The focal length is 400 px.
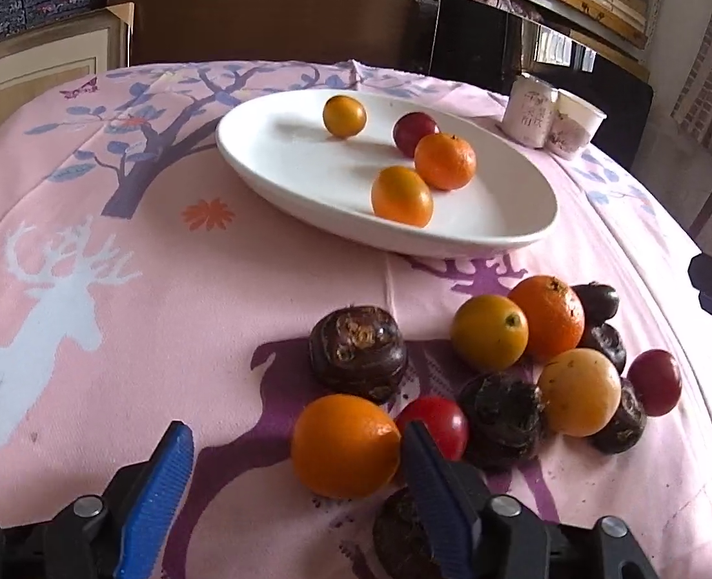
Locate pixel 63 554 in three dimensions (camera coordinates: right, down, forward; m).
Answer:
(-0.051, 0.047, 0.045)

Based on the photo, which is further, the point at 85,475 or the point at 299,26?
the point at 299,26

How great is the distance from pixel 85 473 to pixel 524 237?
0.237m

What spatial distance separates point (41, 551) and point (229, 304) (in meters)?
0.142

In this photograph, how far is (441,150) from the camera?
0.879 feet

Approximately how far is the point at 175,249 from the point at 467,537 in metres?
0.196

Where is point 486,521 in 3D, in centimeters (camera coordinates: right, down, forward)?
(3.0, 4.8, 7.1)

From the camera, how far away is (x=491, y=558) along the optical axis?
6.2 cm

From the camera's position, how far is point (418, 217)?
0.217 m

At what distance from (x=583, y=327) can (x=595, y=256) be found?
0.495 ft

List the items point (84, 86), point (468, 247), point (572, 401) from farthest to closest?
point (84, 86), point (468, 247), point (572, 401)

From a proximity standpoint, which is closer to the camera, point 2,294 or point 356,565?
point 356,565

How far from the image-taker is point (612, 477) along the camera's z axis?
0.153 meters

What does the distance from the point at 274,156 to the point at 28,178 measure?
8.10 inches

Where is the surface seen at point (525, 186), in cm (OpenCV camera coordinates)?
(14.1, -8.6, 30.0)

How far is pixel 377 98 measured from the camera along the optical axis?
1.226 ft

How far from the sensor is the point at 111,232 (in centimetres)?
20.3

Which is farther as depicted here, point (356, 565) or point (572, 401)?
point (572, 401)

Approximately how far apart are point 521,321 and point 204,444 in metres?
0.141

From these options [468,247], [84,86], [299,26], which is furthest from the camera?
[299,26]

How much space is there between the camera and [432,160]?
27.2 centimetres

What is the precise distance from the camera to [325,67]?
1.665ft

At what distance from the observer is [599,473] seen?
0.154m
